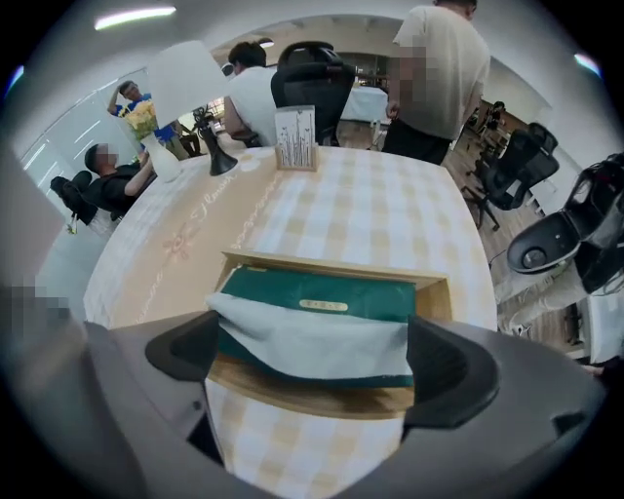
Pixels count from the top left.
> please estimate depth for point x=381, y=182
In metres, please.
I'd estimate 0.300 metres.
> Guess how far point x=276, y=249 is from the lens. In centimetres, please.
23.6 centimetres.
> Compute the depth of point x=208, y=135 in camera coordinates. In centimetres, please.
Its depth is about 31.2 centimetres.
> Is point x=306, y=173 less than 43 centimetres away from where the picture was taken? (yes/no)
yes
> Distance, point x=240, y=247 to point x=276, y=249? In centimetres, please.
Estimated: 6.8 centimetres.
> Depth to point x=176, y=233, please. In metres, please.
0.282 metres.
